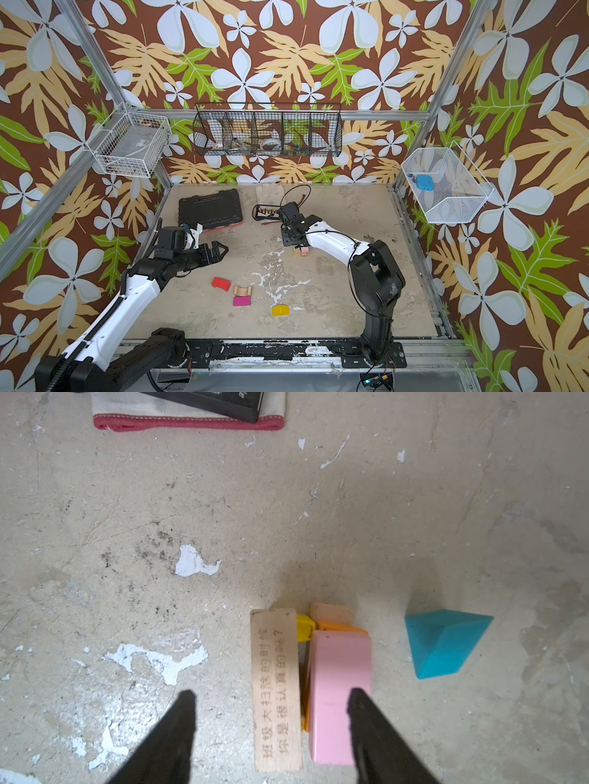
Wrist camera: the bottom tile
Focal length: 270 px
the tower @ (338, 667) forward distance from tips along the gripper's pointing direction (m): 0.035
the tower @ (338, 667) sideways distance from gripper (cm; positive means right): 3.7
